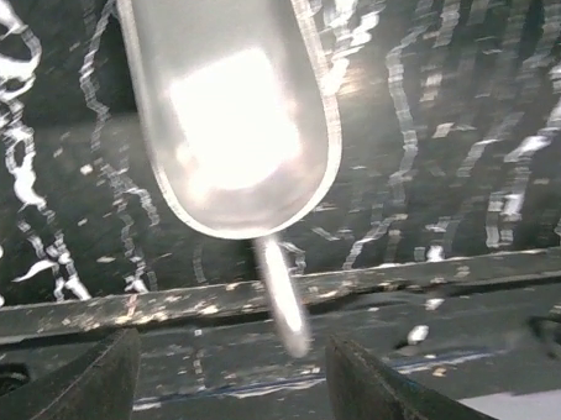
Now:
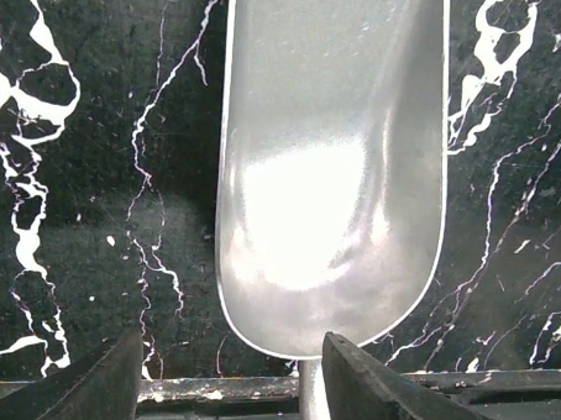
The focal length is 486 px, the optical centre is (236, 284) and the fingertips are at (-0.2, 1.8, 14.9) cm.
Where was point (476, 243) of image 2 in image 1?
[396, 132]
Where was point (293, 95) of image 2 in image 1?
[190, 20]
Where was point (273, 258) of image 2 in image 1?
[216, 166]
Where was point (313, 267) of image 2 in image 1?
[252, 168]
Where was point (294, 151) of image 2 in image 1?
[206, 66]
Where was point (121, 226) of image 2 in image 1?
[93, 155]
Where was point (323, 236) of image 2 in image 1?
[254, 140]
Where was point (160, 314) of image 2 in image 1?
[140, 230]
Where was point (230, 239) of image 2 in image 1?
[173, 156]
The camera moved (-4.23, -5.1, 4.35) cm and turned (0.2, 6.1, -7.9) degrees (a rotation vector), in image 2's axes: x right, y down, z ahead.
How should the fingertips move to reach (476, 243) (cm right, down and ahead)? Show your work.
In image 1: (396, 132)
Lens distortion: small
With the camera's turn undone = (396, 132) rotated by (-0.2, -6.1, 7.9) degrees = (359, 158)
Parallax in x = 359 − 476 = -117 px
Pixels from centre = 359 − 236 = 123 px
Depth = (focal length × move right − pixels from centre × move ahead) / parallax = (486 × (-4.23) − 123 × 4.35) / (-117) = (-2055.78 − 535.05) / (-117) = -2590.83 / (-117) = 22.1 cm
Right of the camera = (x − centre x) × depth / focal length = (476 − 236) × 22.1 / 486 = 10.9 cm
Down from the camera = (y − centre y) × depth / focal length = (243 − 284) × 22.1 / 486 = -1.9 cm
From the fingertips = (right, down, depth) − fingertips = (10.9, -1.9, 22.1) − (-0.2, 1.8, 14.9) = (11.1, -3.7, 7.2) cm
If I closed now, would that point be between the fingertips? no
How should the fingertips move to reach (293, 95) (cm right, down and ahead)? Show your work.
In image 1: (190, 20)
Lens distortion: small
With the camera's turn undone = (190, 20) rotated by (-0.2, -6.1, 7.9) degrees = (175, 12)
Parallax in x = 175 − 293 = -118 px
Pixels from centre = 175 − 236 = -61 px
Depth = (focal length × move right − pixels from centre × move ahead) / parallax = (486 × (-4.23) − (-61) × 4.35) / (-118) = (-2055.78 − (-265.35)) / (-118) = -1790.43 / (-118) = 15.2 cm
Right of the camera = (x − centre x) × depth / focal length = (293 − 236) × 15.2 / 486 = 1.8 cm
Down from the camera = (y − centre y) × depth / focal length = (95 − 284) × 15.2 / 486 = -5.9 cm
From the fingertips = (right, down, depth) − fingertips = (1.8, -5.9, 15.2) − (-0.2, 1.8, 14.9) = (2.0, -7.7, 0.3) cm
If I closed now, would that point be between the fingertips? no
